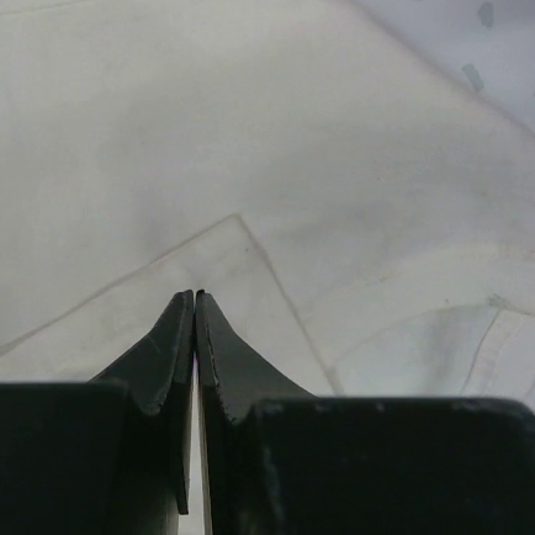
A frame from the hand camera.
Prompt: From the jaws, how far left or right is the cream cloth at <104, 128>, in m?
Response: 0.03 metres to the left

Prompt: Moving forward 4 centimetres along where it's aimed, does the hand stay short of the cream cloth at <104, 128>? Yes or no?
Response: Yes

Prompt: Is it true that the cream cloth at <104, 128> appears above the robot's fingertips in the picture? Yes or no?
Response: Yes

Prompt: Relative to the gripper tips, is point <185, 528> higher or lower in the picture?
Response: Lower

